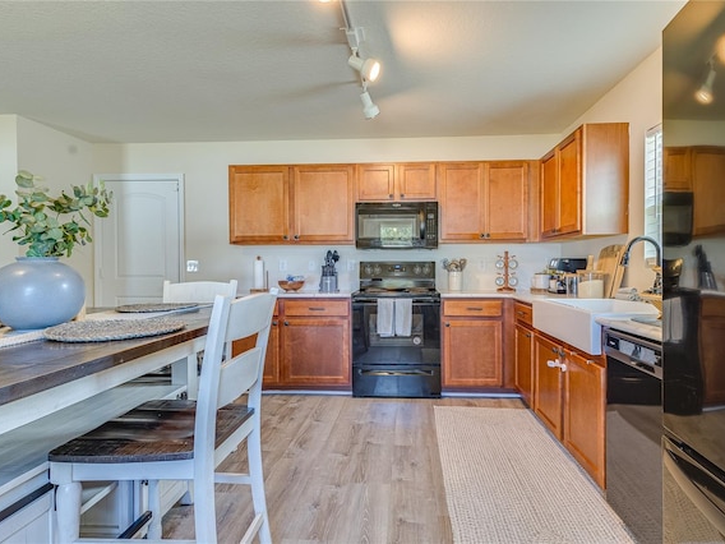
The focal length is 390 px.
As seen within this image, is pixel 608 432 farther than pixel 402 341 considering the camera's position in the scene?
No

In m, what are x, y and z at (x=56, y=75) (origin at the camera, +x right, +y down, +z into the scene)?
(-2.03, -1.30, 2.64)

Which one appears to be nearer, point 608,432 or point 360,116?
point 608,432

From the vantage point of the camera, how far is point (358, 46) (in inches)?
84.2

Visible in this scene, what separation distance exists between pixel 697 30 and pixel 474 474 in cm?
204

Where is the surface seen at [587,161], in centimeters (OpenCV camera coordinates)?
(145, -71, 249)

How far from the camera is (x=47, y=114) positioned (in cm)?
329

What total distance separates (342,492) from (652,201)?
241 centimetres

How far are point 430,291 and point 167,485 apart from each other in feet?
7.80

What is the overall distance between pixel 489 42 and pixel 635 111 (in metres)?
1.09

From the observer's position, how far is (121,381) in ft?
3.33

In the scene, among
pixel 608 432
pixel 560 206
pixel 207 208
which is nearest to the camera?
pixel 608 432

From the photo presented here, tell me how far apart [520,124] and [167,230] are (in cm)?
361

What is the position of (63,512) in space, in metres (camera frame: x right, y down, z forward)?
(-0.78, 0.63, 1.03)

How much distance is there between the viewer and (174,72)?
2.57 metres

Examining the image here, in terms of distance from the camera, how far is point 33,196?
49.7 inches

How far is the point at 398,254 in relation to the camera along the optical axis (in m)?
3.90

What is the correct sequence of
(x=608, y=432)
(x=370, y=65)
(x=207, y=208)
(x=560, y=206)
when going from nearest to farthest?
1. (x=608, y=432)
2. (x=370, y=65)
3. (x=560, y=206)
4. (x=207, y=208)

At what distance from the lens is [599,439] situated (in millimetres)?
1794

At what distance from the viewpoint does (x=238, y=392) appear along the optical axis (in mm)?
1203

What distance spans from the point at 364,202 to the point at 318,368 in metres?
1.54

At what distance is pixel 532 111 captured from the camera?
3.16m

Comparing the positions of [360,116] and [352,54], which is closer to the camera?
[352,54]
